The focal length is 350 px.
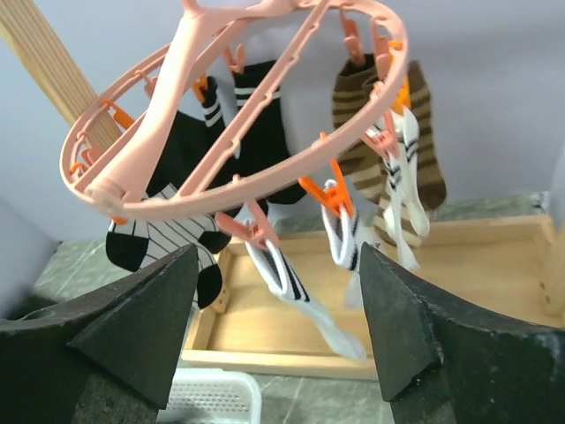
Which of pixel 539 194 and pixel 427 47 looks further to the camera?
pixel 539 194

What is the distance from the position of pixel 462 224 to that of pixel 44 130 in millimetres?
774

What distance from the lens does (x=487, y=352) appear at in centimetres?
5.2

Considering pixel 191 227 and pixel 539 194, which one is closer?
pixel 191 227

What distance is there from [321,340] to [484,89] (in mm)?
447

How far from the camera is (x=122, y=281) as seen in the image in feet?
0.332

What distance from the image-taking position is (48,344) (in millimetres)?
59

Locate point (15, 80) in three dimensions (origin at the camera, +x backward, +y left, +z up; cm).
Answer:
(-57.3, 45.7, 21.6)

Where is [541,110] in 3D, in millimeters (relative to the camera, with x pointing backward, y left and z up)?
(-497, -364, 144)

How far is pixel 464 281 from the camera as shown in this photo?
549 mm

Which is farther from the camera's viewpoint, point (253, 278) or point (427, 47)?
point (253, 278)

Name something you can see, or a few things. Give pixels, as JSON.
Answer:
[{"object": "round pink hanger", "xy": [177, 62]}]

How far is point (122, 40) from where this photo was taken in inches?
19.42

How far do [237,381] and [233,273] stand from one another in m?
0.267

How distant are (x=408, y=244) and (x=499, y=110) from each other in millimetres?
286

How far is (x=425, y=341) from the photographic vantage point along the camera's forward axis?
7.6 centimetres

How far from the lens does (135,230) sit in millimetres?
371

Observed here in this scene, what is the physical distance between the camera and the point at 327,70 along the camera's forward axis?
19.60 inches
